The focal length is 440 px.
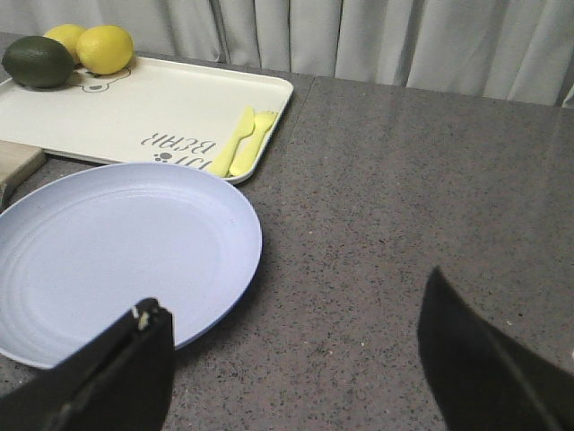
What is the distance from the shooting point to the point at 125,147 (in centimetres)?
51.3

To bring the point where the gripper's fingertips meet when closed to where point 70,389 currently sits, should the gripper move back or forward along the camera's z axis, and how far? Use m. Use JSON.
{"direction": "back", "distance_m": 0.043}

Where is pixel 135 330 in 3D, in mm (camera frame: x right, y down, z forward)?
(-31, 27, 94)

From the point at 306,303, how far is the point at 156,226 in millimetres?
160

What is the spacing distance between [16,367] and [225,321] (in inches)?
5.70

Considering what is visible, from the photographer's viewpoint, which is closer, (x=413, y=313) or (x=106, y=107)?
(x=413, y=313)

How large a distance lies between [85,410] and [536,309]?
38.2 centimetres

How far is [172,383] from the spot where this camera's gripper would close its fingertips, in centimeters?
3.5

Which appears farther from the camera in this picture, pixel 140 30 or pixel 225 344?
pixel 140 30

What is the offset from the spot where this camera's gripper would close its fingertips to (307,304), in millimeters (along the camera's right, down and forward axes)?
(16, 49, 241)

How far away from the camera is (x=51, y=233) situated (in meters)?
0.396

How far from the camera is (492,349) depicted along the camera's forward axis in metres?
0.082

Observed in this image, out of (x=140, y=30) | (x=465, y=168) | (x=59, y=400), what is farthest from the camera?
(x=140, y=30)

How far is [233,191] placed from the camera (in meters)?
0.417

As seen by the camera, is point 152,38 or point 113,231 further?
point 152,38

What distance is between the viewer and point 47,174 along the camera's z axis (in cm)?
47.1

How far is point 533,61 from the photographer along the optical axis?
24.66 inches

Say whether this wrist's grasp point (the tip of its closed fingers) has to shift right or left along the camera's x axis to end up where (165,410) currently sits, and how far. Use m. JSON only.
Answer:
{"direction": "left", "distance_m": 0.033}

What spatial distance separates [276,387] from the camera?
0.994 feet

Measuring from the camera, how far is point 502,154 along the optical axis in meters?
0.548

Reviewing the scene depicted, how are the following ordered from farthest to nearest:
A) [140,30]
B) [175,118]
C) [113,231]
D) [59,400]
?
[140,30] → [175,118] → [113,231] → [59,400]

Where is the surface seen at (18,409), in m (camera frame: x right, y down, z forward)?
(-0.040, 0.031, 0.067)

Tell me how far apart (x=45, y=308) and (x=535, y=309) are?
0.389 meters

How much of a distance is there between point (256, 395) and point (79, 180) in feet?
0.864

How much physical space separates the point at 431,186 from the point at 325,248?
16.3 cm

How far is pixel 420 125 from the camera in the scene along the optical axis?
0.596 m

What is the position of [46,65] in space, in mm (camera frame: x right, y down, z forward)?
(-312, -182, 583)
